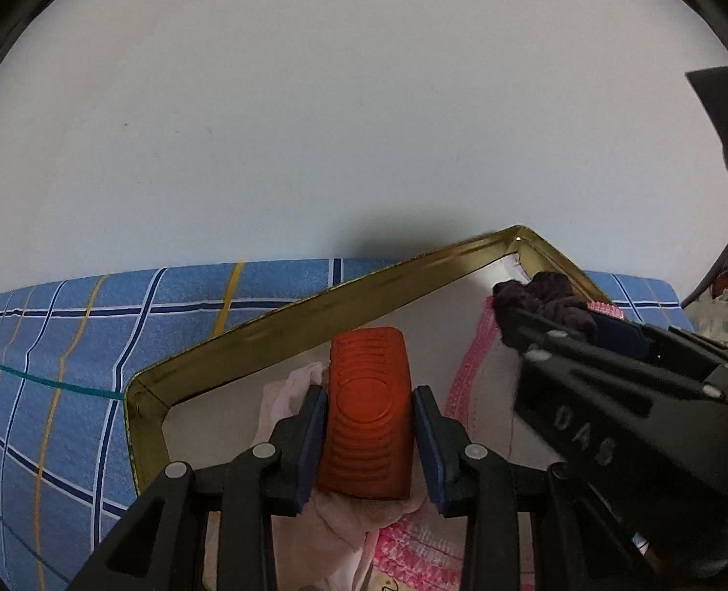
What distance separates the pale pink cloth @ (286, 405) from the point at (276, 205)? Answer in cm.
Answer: 14.9
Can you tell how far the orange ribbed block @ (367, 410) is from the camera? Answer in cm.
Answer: 10.0
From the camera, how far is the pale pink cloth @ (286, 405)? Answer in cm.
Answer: 10.9
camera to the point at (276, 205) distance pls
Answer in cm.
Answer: 20.5
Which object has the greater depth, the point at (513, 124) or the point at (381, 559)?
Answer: point at (513, 124)
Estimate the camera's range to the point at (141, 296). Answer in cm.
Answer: 21.4
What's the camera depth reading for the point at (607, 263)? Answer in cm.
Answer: 26.8
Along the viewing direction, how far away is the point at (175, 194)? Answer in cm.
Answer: 18.1
